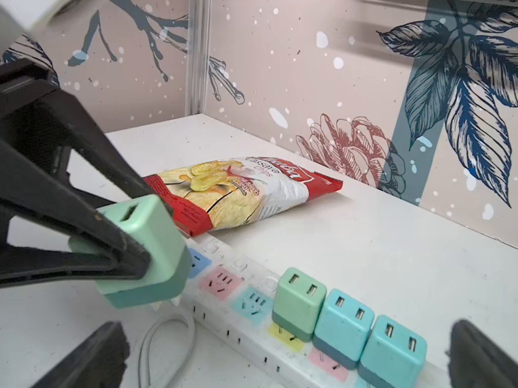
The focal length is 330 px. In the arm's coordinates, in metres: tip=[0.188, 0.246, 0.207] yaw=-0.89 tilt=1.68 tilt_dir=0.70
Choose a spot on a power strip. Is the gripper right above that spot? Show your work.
Power strip: pixel (256, 350)
Spot straight below the gripper: below the picture
Error right in the picture ≈ 0.002 m
Error up in the picture ≈ 0.140 m
Picture right, in the arm's axes = (cos(yaw), sin(yaw)) = (cos(-0.89), sin(-0.89)) = (0.629, -0.777)
Picture up, in the arm's axes = (-sin(yaw), cos(yaw)) = (0.777, 0.629)
Move = error right * picture right + error up * picture up = 0.002 * (0.629, -0.777) + 0.140 * (0.777, 0.629) = (0.110, 0.087) m
New position = tip + move = (0.188, 0.246) + (0.110, 0.087) = (0.298, 0.333) m
Length of the move = sqrt(0.110^2 + 0.087^2) = 0.140 m
Lined up (within 0.02 m)? 0.140 >= 0.02, so no
